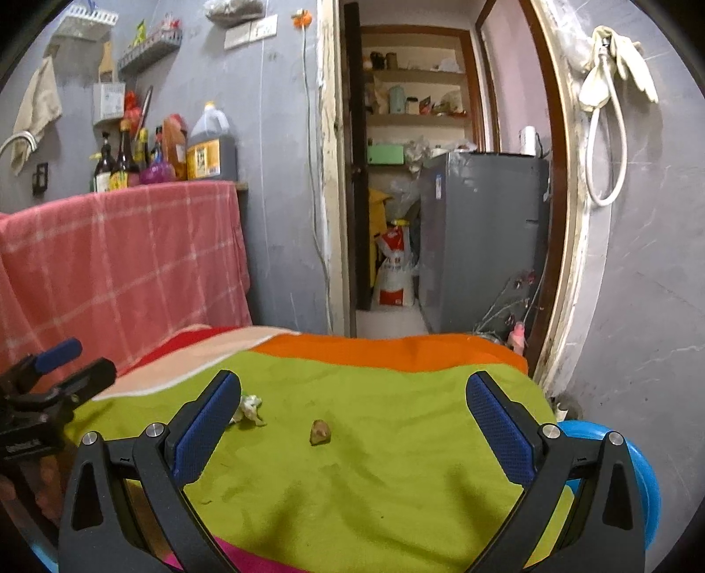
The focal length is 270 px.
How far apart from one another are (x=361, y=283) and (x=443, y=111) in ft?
4.50

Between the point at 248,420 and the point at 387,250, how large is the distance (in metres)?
1.43

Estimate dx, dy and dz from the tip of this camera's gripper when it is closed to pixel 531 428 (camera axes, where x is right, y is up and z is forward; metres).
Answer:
(0.056, -0.006, -0.066)

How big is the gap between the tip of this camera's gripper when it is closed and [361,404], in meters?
0.12

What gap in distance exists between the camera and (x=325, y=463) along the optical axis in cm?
17.3

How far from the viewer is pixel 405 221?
5.117ft

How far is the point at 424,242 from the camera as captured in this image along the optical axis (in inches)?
53.72

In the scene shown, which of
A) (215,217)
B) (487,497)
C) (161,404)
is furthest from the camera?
(215,217)

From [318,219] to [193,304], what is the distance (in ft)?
1.20

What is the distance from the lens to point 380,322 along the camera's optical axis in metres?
1.46

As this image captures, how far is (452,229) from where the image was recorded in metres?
0.96

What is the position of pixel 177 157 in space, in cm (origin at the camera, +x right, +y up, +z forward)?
(-43.3, 34.3, 51.7)

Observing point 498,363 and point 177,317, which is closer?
point 498,363

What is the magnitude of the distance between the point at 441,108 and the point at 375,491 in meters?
2.10

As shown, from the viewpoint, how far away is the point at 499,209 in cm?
90.5

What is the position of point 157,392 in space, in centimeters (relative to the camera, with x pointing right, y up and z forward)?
(-20.9, -10.8, 22.6)

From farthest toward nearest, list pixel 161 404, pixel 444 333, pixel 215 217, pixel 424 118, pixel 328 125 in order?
1. pixel 424 118
2. pixel 444 333
3. pixel 328 125
4. pixel 215 217
5. pixel 161 404

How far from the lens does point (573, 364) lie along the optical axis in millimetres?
677

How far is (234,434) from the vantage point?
197 millimetres

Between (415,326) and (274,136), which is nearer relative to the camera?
(274,136)

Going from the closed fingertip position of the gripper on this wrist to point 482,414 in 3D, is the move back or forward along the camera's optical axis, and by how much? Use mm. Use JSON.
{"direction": "back", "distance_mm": 40}

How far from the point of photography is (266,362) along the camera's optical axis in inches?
11.46

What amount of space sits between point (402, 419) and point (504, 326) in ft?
3.18

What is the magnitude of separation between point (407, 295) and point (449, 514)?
1.54 meters

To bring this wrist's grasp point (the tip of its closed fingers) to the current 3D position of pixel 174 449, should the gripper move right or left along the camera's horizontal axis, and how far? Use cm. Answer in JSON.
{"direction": "left", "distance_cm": 5.2}

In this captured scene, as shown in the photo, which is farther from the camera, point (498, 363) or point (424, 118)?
point (424, 118)

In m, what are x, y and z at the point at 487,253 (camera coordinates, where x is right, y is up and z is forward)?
(0.548, 0.161, 0.970)
